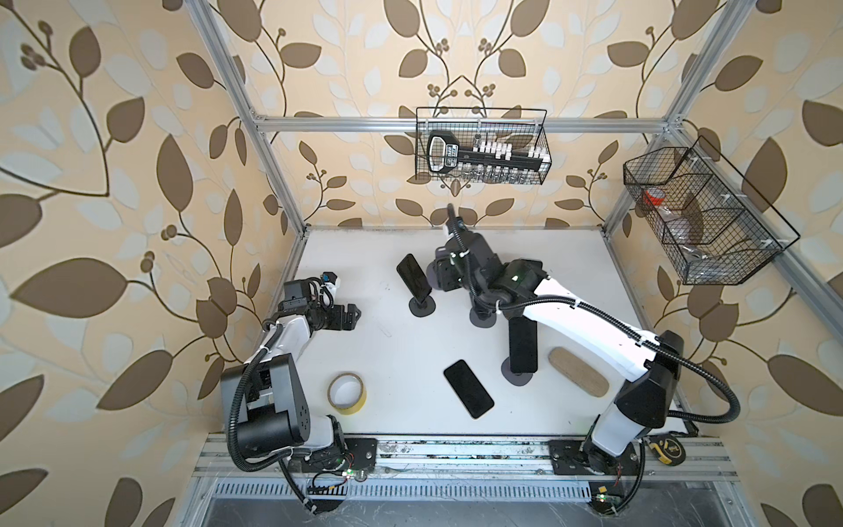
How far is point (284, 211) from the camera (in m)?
1.17
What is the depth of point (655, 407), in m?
0.44
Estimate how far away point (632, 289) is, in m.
1.10
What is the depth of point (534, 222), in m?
1.22
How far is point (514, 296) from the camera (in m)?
0.51
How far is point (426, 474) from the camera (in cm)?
73.3
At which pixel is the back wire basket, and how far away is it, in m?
(495, 146), 0.825 m
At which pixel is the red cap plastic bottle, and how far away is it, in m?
(655, 196), 0.891 m
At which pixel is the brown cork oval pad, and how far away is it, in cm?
(567, 366), 85.4 cm
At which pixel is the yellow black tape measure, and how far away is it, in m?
(669, 451), 0.737 m
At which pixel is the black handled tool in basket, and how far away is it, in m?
(445, 154), 0.858 m
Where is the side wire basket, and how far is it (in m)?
(716, 230), 0.743 m
